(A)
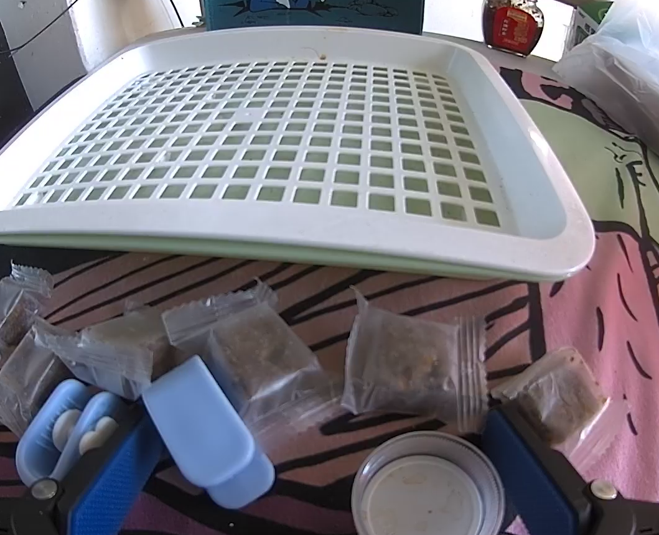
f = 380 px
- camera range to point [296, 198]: 16.0 cm
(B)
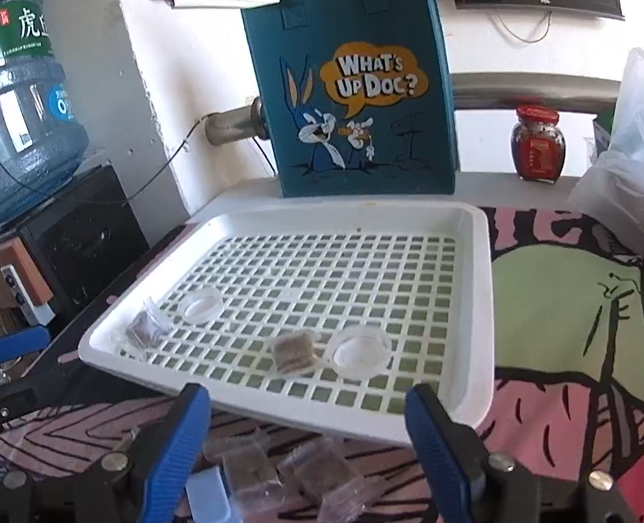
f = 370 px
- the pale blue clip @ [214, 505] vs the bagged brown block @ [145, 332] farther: the bagged brown block
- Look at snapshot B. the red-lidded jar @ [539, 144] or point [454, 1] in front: the red-lidded jar @ [539, 144]
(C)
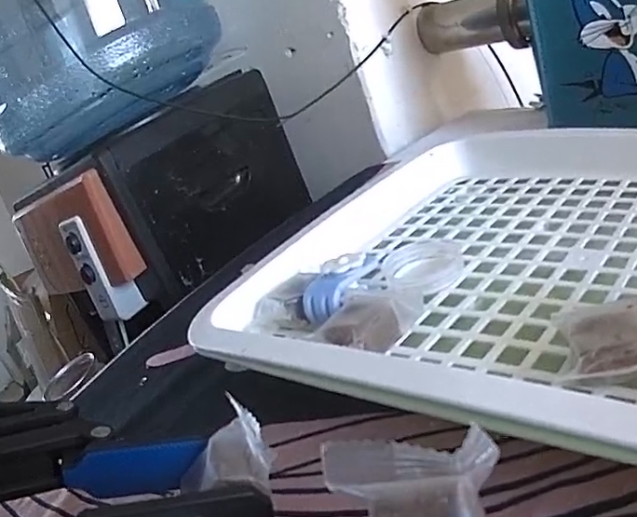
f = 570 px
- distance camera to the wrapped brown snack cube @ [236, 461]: 14.7 cm
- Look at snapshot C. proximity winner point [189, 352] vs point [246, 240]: point [189, 352]
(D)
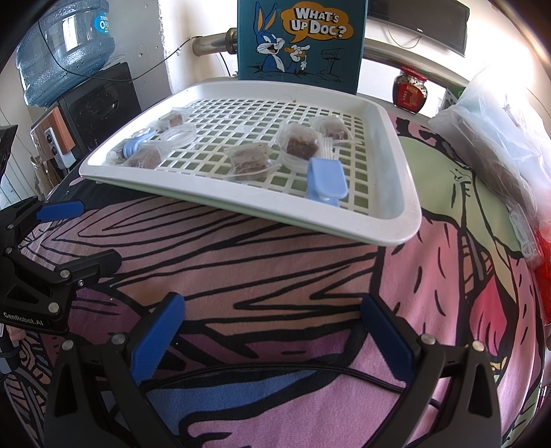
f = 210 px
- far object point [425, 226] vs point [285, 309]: point [425, 226]
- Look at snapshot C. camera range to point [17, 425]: 17.5 cm
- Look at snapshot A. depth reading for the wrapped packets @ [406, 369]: 10.5 cm
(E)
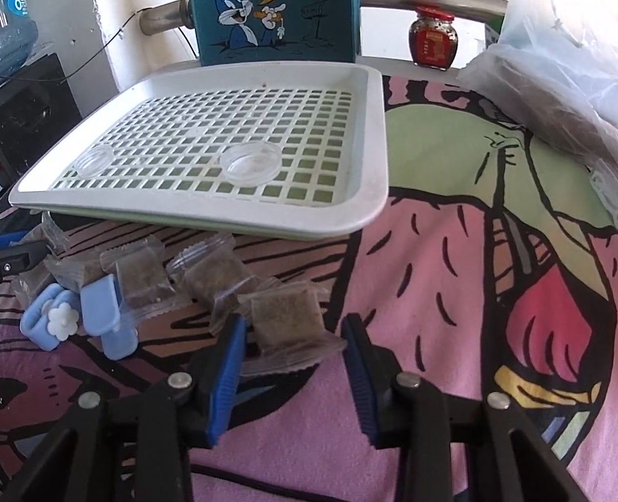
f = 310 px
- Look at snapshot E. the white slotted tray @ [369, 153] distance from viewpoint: 16.6 cm
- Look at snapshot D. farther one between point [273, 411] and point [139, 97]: point [139, 97]
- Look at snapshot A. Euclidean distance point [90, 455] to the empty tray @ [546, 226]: 16.7 cm
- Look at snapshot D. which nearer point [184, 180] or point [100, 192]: point [184, 180]
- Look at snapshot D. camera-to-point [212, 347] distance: 9.7 cm
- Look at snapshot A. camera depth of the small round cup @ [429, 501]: 8.7 cm
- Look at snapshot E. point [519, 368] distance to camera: 11.4 cm
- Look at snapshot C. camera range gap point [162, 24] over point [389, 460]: 37.8 cm
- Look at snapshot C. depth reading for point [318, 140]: 63.7 cm
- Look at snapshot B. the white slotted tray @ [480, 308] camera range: 21.1 cm
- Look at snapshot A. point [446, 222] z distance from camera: 15.2 cm
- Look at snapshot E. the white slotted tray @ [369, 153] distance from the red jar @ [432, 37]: 37.3 cm
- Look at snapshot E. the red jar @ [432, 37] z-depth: 36.6 cm
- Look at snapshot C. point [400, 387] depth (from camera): 17.1 cm
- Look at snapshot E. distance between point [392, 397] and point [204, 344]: 9.4 cm
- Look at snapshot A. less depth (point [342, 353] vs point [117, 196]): point [342, 353]
